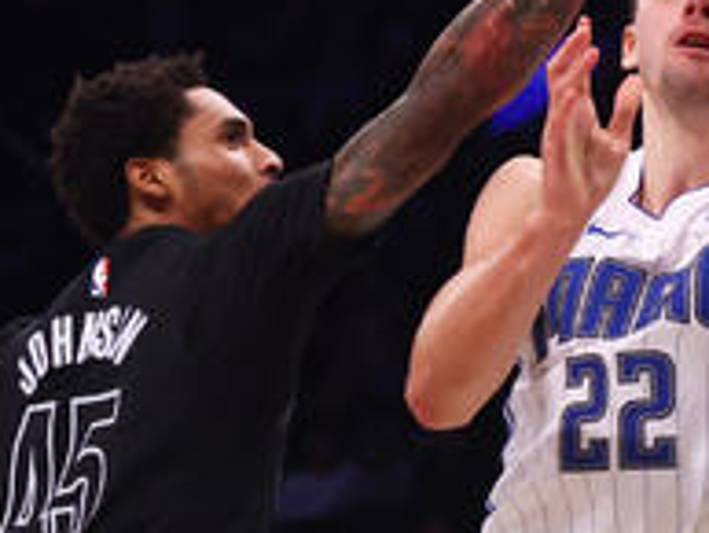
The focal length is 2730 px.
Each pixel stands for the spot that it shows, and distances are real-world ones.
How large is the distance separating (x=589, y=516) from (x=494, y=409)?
29.3ft

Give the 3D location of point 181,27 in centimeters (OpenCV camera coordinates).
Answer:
(-120, -166, 1902)

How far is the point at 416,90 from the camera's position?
13.1ft

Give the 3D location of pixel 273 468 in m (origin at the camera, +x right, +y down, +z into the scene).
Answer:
(-0.12, 0.30, 4.10)

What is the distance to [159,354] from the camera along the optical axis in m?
4.04

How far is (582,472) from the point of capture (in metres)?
4.02

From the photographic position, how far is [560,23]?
3959 millimetres

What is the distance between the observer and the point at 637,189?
14.3 feet

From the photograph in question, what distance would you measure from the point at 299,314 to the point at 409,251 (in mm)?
11725

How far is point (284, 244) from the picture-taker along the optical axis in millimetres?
4005

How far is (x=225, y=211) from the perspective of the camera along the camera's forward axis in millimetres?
4355

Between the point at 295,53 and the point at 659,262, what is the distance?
46.3 ft

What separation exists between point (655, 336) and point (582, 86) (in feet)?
1.71

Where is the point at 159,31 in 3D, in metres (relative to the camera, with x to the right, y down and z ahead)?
(-1.36, -1.65, 19.17)

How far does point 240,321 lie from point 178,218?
0.38 metres

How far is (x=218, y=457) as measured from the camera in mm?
4013

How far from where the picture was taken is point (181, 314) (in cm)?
405

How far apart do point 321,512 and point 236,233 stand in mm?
9593
